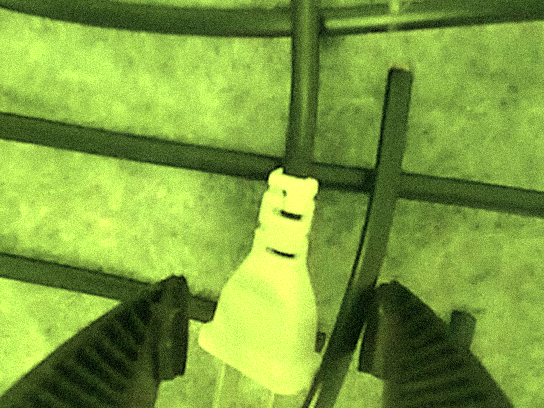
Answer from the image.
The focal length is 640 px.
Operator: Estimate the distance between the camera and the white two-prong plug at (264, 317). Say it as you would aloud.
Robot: five inches
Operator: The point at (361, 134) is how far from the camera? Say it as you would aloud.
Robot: five inches
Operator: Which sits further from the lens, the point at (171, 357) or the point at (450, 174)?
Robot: the point at (450, 174)
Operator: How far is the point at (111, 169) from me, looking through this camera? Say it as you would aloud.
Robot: five inches
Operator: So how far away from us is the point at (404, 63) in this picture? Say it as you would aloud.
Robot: five inches
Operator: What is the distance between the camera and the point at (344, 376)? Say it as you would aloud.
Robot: five inches
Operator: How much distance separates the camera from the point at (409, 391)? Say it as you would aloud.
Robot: four inches
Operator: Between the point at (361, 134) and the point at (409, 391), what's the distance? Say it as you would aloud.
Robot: two inches
